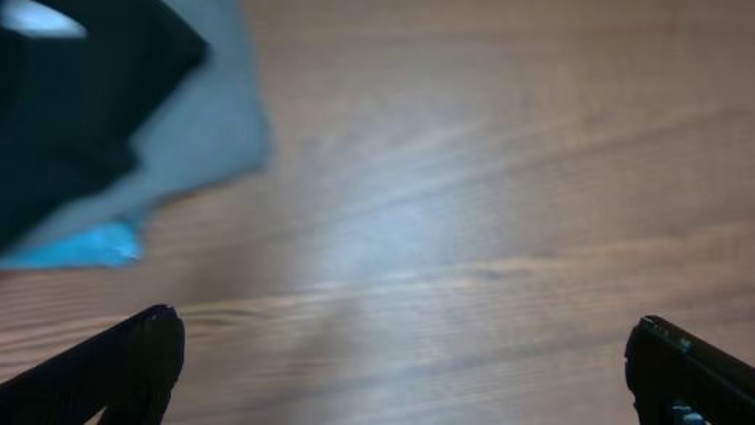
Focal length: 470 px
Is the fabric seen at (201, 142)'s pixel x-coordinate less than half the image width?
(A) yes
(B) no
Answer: (A)
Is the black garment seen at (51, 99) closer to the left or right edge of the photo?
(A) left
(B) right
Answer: (A)
